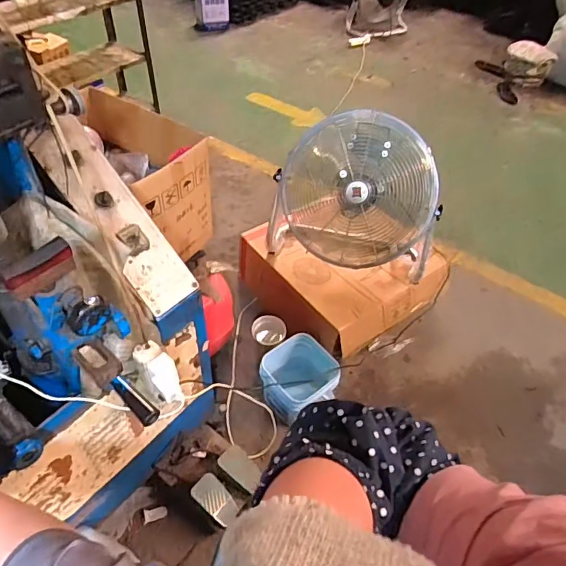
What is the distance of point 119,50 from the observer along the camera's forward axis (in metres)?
1.96

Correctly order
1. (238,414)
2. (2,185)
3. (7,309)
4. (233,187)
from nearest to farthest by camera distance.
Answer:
(7,309) < (2,185) < (238,414) < (233,187)

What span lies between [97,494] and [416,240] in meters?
1.25

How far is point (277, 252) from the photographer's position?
5.723ft

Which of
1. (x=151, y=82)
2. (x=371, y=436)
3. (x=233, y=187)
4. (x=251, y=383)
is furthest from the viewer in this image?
(x=233, y=187)

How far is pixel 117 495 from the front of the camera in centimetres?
120.8

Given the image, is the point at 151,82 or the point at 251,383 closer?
the point at 251,383

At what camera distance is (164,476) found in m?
1.32

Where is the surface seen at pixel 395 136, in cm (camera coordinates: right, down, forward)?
(36.5, -47.5, 149.5)

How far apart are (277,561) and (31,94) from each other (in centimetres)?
78.6

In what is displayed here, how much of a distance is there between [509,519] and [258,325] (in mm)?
1357

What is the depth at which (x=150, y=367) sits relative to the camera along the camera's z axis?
3.032 ft

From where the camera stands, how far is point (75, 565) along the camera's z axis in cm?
55.2

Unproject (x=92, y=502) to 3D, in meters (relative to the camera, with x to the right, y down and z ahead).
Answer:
(-0.463, 0.532, 1.117)

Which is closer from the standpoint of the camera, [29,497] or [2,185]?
[29,497]

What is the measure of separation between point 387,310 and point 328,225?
1.258 feet

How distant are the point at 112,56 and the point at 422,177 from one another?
1382mm

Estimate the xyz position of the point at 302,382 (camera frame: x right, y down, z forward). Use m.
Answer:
(0.061, 0.317, 1.466)

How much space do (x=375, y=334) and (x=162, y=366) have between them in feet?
3.07

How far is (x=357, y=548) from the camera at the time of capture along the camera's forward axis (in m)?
0.15

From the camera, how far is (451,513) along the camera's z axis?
10.94 inches

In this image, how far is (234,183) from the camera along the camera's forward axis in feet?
8.05

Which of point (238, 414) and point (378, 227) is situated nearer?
point (238, 414)
